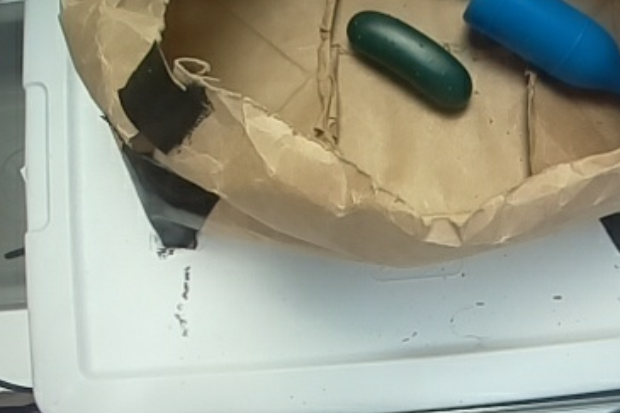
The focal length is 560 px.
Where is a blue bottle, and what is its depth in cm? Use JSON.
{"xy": [554, 36], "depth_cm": 27.7}
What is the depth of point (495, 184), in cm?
30.3
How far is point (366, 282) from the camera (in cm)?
29.7
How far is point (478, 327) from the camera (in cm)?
29.6
